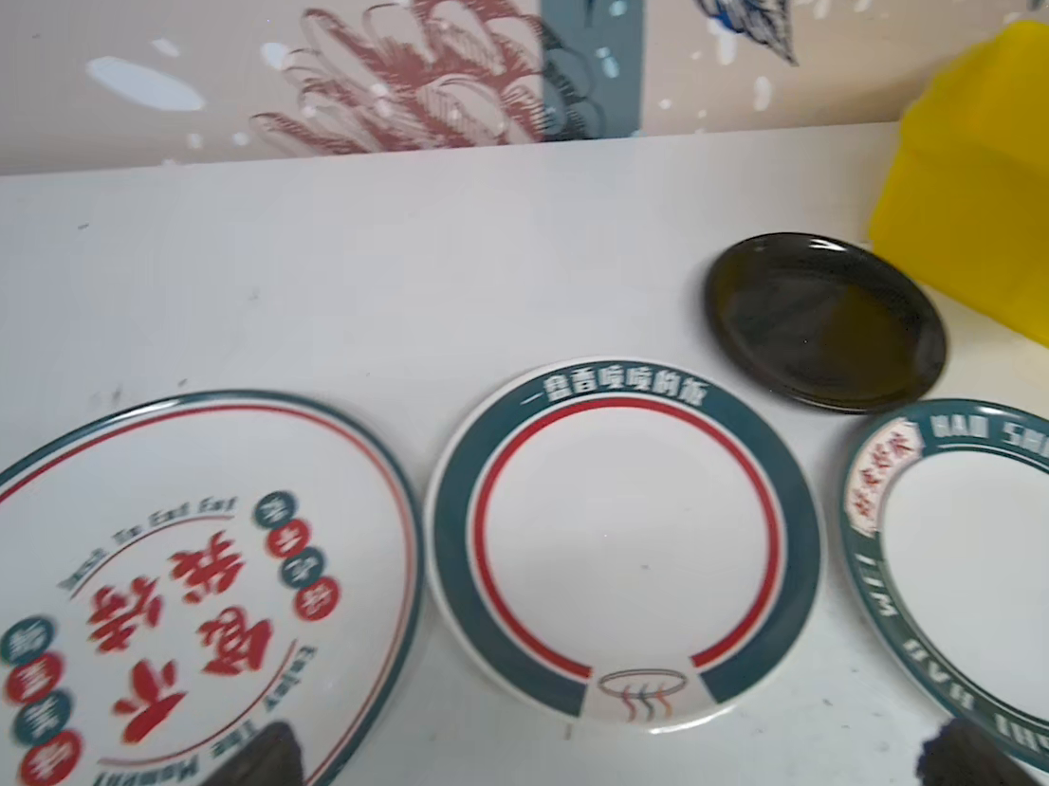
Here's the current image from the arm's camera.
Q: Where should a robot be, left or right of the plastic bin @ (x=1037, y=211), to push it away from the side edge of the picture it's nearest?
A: right
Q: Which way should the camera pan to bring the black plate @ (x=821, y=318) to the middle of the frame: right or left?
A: right
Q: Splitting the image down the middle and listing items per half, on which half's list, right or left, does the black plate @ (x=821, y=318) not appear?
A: left
